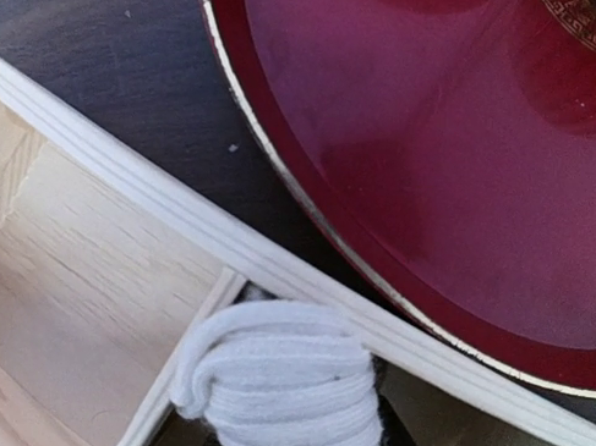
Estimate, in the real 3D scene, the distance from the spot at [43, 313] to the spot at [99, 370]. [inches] 1.0
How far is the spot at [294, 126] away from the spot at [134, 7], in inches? 2.9
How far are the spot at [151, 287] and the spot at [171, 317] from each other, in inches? 0.4
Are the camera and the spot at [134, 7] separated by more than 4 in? yes
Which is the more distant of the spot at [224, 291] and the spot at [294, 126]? spot at [294, 126]
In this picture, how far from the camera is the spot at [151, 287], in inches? 4.5
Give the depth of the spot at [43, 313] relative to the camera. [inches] 4.5
